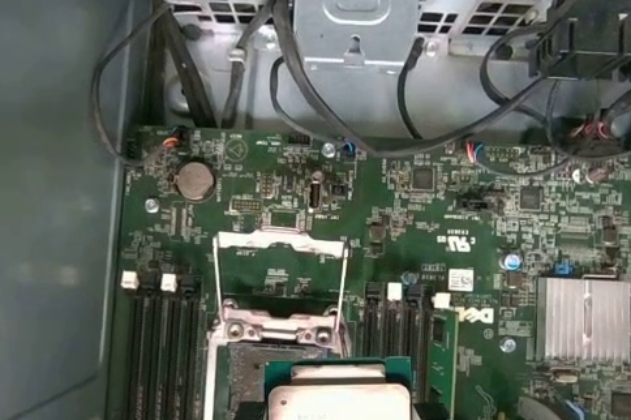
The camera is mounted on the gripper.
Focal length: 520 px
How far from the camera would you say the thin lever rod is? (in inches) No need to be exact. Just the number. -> 11
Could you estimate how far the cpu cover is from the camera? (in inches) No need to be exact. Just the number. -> 11
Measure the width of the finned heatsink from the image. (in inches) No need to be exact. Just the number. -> 2
